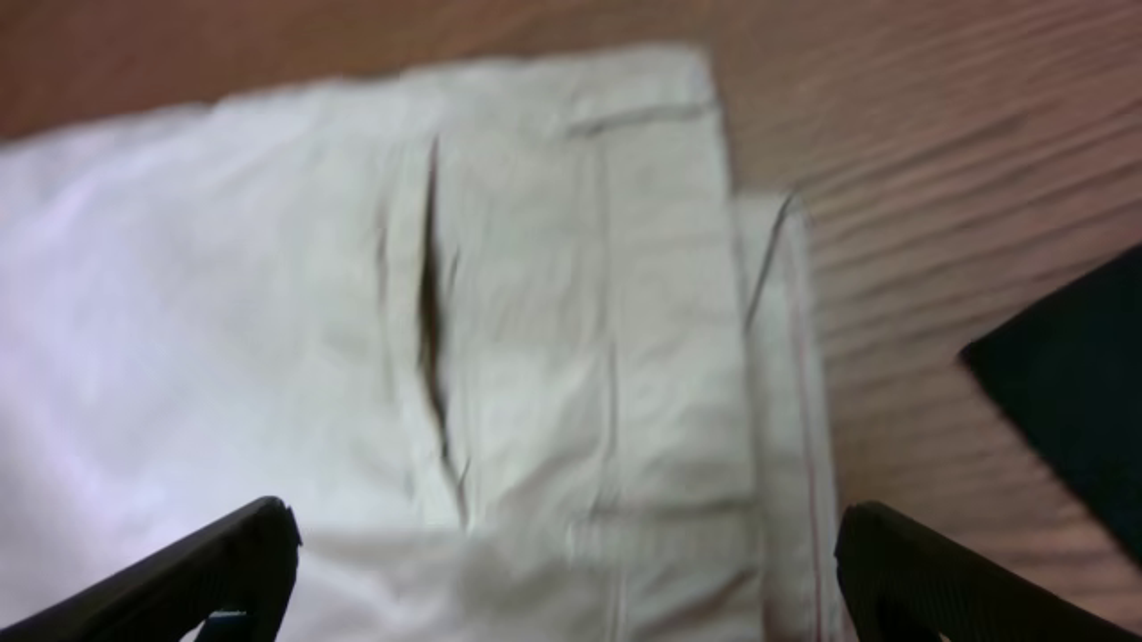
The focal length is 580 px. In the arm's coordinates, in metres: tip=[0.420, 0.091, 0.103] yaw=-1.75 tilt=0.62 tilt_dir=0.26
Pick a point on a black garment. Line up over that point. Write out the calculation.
Black garment: pixel (1057, 364)
Where the gripper would land: (659, 458)
Error right in the image ≈ 0.115 m
Error up in the image ≈ 0.032 m
Image right, in the arm's axes = (cos(yaw), sin(yaw)) = (cos(-1.75), sin(-1.75)) = (-0.178, -0.984)
Image up, in the arm's axes = (-sin(yaw), cos(yaw)) = (0.984, -0.178)
Move = error right · image right + error up · image up = 0.115 · (-0.178, -0.984) + 0.032 · (0.984, -0.178) = (0.011, -0.119) m
Target = tip + move = (0.420, 0.091) + (0.011, -0.119) = (0.431, -0.028) m
Distance to move = √(0.011² + (-0.119)²) = 0.120 m
Lined up already (within 0.02 m)? 0.120 ≥ 0.02, so no
